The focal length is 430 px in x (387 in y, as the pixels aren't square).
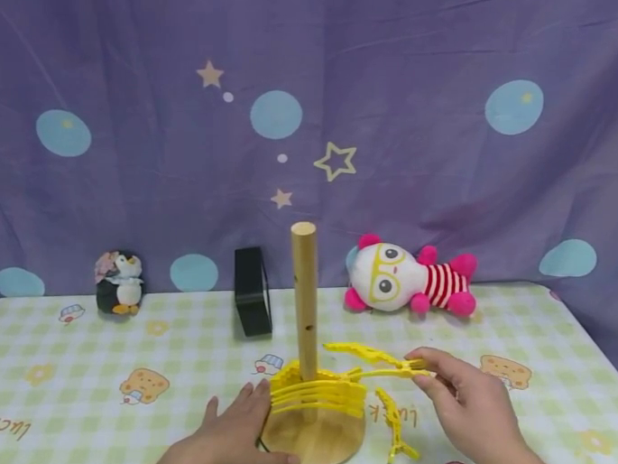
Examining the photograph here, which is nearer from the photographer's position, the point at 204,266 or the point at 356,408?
the point at 356,408

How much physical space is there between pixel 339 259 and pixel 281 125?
11.06 inches

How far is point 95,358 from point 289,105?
50.2 cm

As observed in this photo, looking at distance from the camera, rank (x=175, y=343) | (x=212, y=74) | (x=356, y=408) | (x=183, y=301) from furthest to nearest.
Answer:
(x=183, y=301) > (x=175, y=343) > (x=212, y=74) > (x=356, y=408)

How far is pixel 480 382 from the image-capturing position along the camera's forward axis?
0.398 metres

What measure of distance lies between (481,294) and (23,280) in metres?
0.802

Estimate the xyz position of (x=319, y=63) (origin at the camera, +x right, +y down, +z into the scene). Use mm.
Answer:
(11, -238, 577)

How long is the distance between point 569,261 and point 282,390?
0.528 m

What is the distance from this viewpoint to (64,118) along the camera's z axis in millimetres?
586

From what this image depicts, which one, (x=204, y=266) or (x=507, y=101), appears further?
(x=204, y=266)

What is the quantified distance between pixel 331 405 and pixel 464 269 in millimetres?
340

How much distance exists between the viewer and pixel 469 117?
2.096 feet

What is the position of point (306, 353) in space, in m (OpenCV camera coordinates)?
(-0.003, 0.138, 0.431)

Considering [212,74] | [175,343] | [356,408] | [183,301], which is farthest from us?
[183,301]

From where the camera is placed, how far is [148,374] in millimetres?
590

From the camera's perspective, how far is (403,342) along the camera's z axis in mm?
659

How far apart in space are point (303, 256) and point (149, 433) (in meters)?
0.368

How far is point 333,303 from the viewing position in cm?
73.0

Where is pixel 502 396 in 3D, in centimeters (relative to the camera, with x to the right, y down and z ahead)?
(17.6, 16.7, 39.8)

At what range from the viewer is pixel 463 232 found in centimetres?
73.5

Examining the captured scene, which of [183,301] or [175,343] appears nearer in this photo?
[175,343]

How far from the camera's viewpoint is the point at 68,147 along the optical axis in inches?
23.89

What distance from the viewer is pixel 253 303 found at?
0.606 meters
